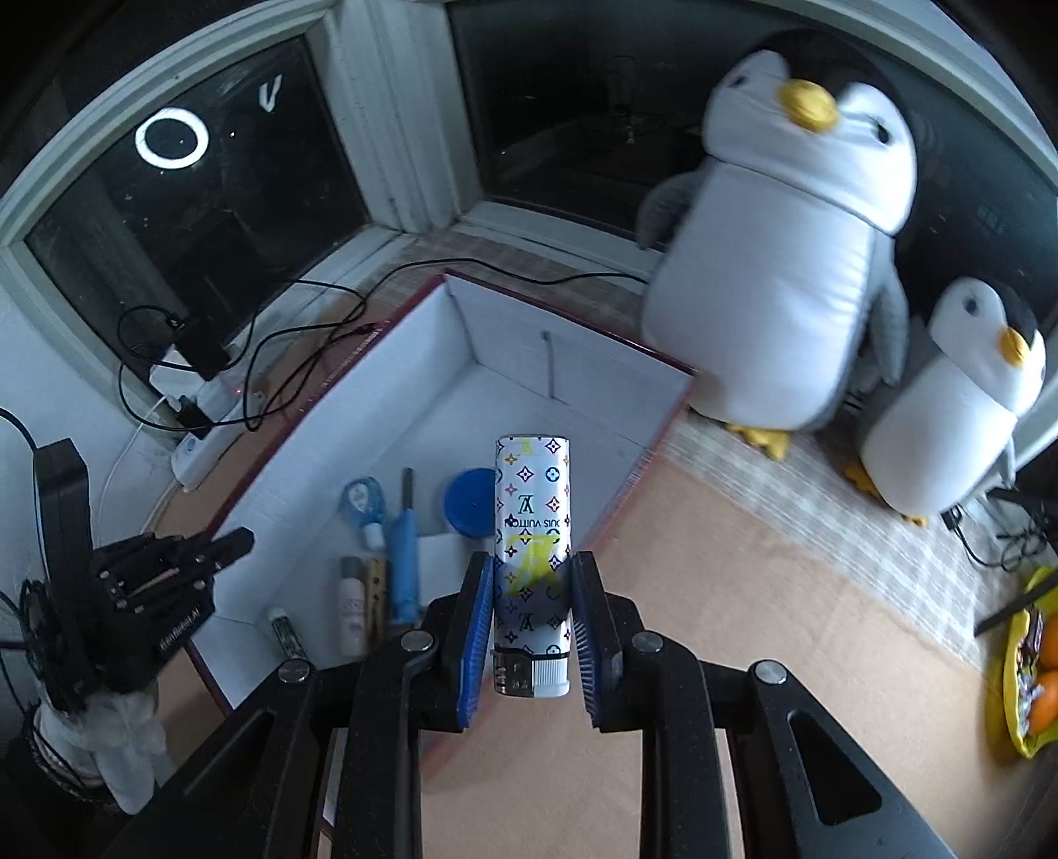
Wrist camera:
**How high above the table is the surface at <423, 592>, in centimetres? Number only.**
2.4

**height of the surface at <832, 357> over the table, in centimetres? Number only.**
10.0

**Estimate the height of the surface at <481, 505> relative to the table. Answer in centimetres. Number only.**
1.5

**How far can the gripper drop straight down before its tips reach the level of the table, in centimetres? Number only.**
14.0

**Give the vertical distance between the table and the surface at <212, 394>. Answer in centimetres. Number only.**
5.6

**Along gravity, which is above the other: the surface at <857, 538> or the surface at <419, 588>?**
surface at <419, 588>

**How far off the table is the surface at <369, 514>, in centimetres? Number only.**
1.7

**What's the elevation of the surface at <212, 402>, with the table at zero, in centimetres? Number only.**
5.1

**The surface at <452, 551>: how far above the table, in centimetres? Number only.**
2.3

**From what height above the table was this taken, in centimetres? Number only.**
27.2

